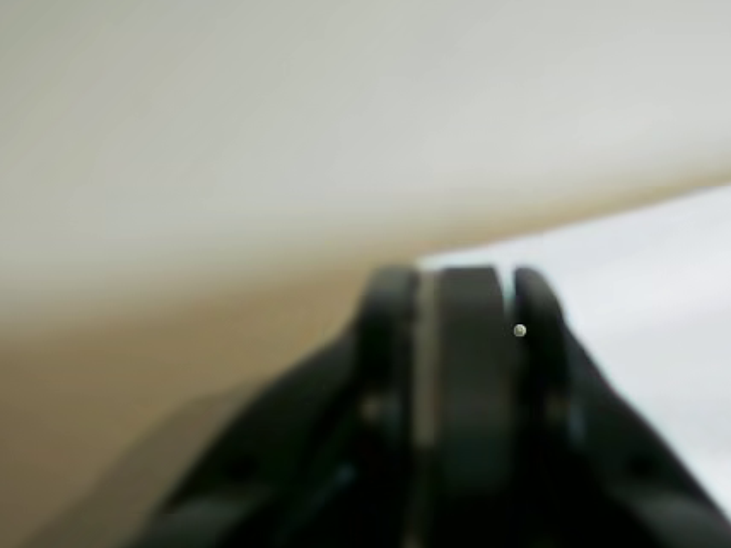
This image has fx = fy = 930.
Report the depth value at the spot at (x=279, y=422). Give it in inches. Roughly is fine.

Roughly 4 in from the viewpoint.

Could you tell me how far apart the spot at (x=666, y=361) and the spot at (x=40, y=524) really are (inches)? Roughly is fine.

Roughly 5 in.

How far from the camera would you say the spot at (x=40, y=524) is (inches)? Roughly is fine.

The depth is 7 in.

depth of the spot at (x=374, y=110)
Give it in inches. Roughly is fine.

Estimated at 7 in.

